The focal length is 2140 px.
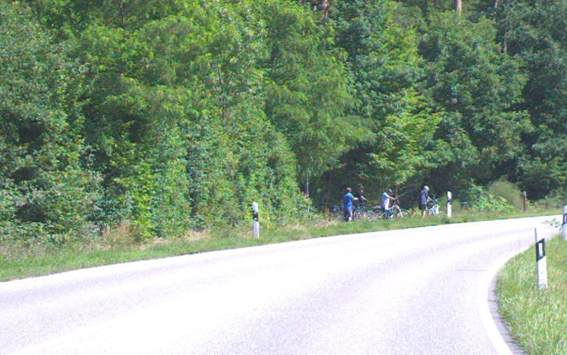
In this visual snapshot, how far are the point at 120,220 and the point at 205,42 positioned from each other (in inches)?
209

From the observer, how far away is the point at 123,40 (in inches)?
2122

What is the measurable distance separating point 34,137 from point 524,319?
27035 mm

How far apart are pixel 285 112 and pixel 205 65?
63.4 feet

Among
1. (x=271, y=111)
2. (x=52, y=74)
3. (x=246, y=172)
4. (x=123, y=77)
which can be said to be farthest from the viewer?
(x=271, y=111)

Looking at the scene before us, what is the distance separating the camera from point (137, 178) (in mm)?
54897

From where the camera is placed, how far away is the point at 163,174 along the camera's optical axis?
57054mm

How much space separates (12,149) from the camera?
1890 inches

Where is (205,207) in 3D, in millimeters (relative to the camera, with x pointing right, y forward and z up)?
(-2265, 62307, -851)

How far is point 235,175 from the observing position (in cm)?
6505

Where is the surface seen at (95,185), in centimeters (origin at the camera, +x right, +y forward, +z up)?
(-461, 5261, -18)

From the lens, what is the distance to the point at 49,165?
50.3m

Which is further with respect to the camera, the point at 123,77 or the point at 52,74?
the point at 123,77

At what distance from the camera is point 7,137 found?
166 ft

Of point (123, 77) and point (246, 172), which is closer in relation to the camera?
point (123, 77)

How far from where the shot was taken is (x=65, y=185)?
1990 inches

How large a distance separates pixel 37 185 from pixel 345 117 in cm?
3104

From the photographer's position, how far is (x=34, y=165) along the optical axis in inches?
1941

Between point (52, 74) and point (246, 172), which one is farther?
point (246, 172)

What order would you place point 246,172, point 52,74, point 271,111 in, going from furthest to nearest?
1. point 271,111
2. point 246,172
3. point 52,74

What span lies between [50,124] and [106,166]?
417 cm

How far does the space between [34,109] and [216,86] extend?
9144 mm

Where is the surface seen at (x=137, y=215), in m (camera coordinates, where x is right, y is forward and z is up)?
(-3.79, 55.45, -0.97)
